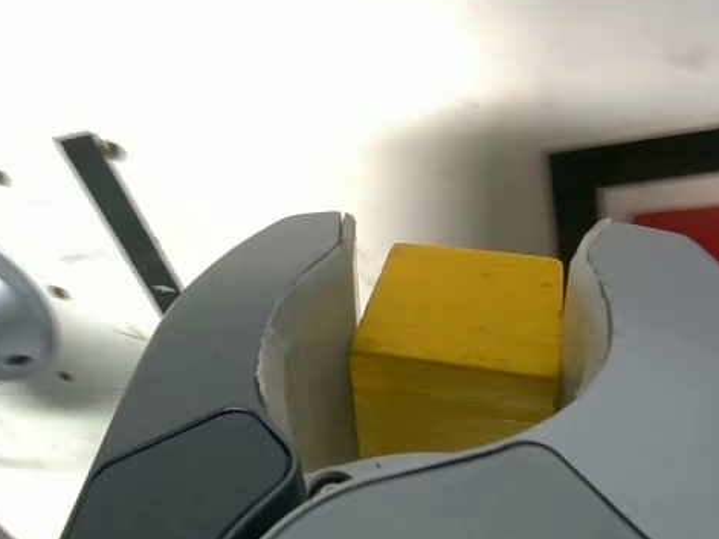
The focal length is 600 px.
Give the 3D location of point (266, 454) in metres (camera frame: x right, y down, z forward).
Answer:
(-0.011, 0.021, 0.068)

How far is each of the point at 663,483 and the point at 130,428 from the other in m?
0.060

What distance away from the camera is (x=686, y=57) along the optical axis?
18.3 cm

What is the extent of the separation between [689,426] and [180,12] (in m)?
0.201

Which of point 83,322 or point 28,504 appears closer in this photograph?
point 83,322

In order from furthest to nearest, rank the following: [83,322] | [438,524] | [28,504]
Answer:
[28,504] → [83,322] → [438,524]

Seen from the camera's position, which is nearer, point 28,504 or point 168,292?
point 168,292

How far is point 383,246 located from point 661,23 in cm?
12.4

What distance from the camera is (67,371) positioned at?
0.345 m

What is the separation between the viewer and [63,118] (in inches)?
9.41

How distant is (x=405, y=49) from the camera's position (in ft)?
0.648

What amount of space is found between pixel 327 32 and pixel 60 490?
40.3cm

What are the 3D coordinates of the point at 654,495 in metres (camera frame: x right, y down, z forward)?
(0.028, 0.021, 0.056)

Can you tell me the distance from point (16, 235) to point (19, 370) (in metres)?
0.085

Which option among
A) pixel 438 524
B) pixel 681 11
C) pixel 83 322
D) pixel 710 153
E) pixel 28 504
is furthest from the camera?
pixel 28 504

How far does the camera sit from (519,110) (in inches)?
7.96

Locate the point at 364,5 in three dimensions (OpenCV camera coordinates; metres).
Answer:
(0.001, -0.085, 0.192)

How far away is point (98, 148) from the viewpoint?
24.5 cm

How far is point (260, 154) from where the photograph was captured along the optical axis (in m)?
0.232

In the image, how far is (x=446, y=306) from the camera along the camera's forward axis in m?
0.121

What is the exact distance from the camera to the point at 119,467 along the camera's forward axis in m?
0.068

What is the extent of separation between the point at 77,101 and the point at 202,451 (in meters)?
0.208

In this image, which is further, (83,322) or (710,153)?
(83,322)
